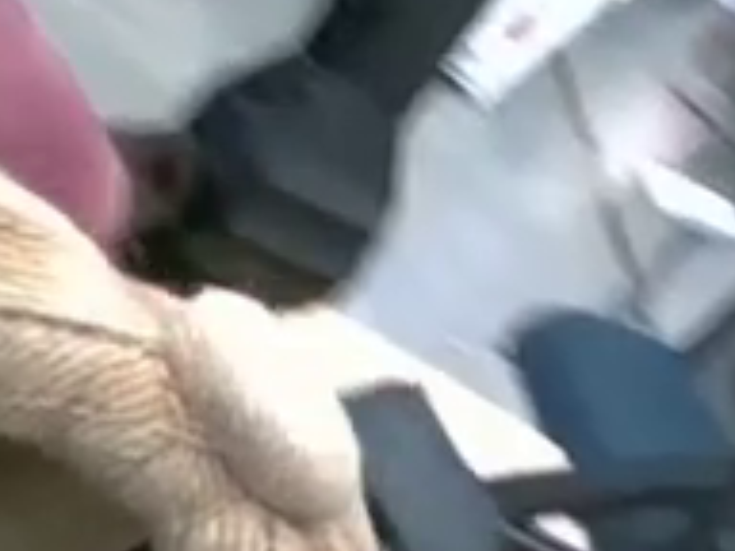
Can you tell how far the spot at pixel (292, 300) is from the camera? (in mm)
Roughly 460 mm from the viewpoint.
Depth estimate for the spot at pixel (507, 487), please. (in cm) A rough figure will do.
Somewhere near 20 cm.
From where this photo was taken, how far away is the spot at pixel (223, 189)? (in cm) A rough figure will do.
Depth: 43 cm.
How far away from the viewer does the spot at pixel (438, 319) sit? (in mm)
About 2754 mm.
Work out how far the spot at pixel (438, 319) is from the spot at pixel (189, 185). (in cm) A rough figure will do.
Straight line: 233 cm.
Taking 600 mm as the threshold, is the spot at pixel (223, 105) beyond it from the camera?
nope
